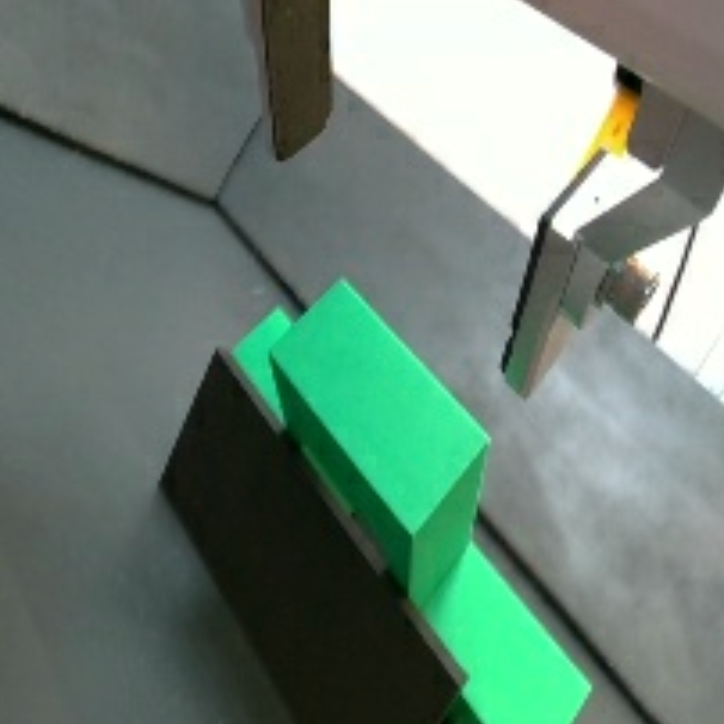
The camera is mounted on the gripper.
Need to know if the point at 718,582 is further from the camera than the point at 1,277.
yes
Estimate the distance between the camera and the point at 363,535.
approximately 17.6 centimetres
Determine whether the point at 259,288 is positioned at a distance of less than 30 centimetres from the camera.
no
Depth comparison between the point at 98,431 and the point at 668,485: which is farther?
the point at 668,485
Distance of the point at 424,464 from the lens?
approximately 14.9 centimetres
